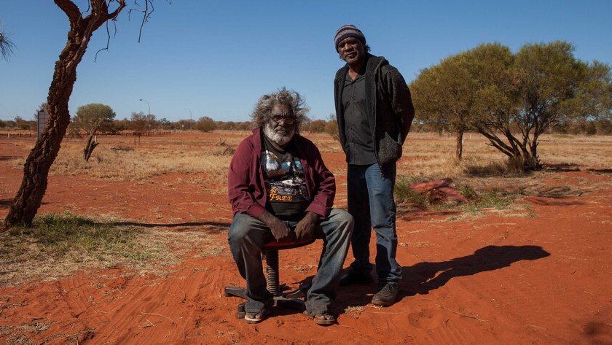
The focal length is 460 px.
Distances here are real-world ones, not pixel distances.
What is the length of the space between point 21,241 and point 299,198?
3823 millimetres

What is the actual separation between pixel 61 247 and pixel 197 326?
2788mm

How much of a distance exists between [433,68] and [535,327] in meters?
16.1

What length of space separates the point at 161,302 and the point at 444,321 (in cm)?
223

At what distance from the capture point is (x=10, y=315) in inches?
135

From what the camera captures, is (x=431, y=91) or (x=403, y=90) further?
(x=431, y=91)

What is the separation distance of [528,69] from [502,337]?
1360 centimetres

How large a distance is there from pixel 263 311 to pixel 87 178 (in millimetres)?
12243

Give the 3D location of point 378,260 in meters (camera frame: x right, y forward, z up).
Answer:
(0.60, 3.83, -0.73)

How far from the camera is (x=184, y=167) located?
18030 millimetres

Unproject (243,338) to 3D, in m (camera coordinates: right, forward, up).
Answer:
(-0.42, 3.08, -1.10)

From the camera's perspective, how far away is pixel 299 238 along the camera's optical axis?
132 inches

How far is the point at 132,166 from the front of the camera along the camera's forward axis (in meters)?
17.0

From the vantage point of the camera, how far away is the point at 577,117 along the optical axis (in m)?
14.4

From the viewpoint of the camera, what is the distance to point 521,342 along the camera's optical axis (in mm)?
2970

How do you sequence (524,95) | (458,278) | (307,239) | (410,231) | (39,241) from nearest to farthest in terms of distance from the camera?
(307,239) < (458,278) < (39,241) < (410,231) < (524,95)

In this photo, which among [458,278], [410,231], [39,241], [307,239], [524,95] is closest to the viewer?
[307,239]

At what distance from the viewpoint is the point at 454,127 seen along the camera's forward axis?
16041 millimetres

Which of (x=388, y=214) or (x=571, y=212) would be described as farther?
(x=571, y=212)

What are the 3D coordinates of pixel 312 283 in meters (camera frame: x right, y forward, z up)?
(0.05, 3.58, -0.86)

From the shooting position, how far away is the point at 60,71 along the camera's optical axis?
237 inches

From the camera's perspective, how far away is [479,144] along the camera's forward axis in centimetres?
3838
